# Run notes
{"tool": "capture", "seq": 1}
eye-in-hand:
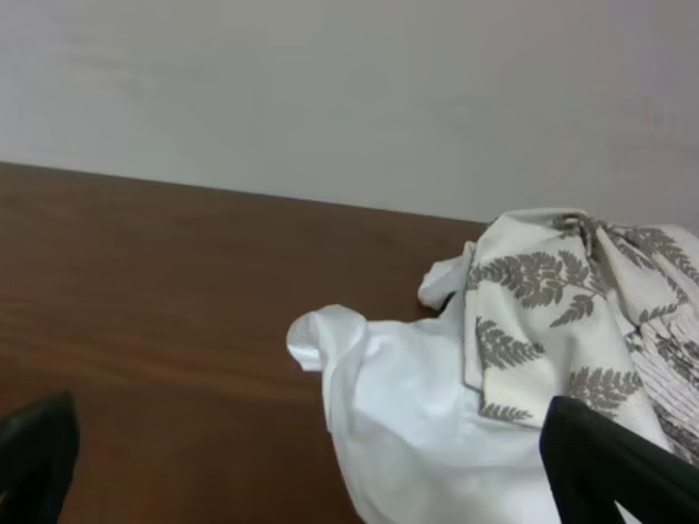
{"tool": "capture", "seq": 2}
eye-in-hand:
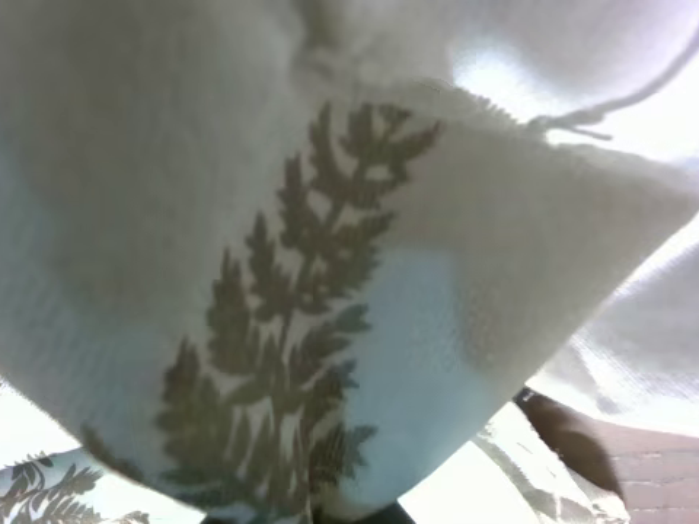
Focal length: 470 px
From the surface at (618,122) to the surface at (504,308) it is 1.2 in.
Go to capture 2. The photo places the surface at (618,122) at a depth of 2.5 in.
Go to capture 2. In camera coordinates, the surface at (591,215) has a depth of 2.8 in.
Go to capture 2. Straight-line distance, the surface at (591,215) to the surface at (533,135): 0.6 in.
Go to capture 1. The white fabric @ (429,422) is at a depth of 11.8 in.
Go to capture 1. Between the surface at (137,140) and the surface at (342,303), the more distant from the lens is the surface at (137,140).
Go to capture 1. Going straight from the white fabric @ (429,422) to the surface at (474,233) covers 13.7 in.
